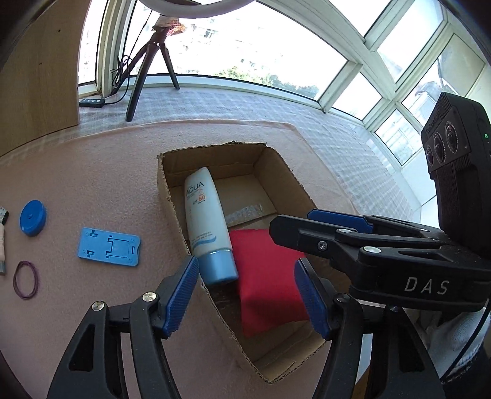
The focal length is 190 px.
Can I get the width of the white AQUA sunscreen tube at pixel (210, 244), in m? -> 0.04 meters
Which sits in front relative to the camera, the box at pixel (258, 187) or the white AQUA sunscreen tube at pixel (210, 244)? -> the white AQUA sunscreen tube
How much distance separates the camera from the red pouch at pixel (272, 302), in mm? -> 157 millimeters
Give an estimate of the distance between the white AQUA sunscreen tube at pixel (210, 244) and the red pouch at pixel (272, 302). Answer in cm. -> 8 centimeters
